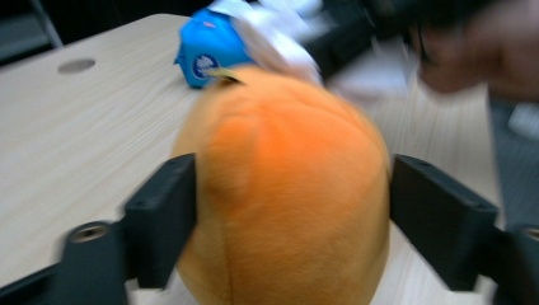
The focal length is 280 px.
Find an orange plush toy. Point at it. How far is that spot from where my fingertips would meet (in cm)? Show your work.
Where the fingertips would meet: pixel (292, 171), depth ≈ 11.4 cm
Orange plush toy: pixel (286, 247), depth ≈ 8.2 cm
Ahead = object depth - fingertip depth = 8.2 - 11.4 = -3.2 cm
Right of the fingertips ≈ -0.4 cm
Down from the fingertips ≈ 2.1 cm
Straight-line distance = √(ahead² + right² + down²) = √((-3.2)² + (-0.4)² + 2.1²) = 3.8 cm
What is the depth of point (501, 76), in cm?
16.7
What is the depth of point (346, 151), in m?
0.088
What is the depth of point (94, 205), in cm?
20.9
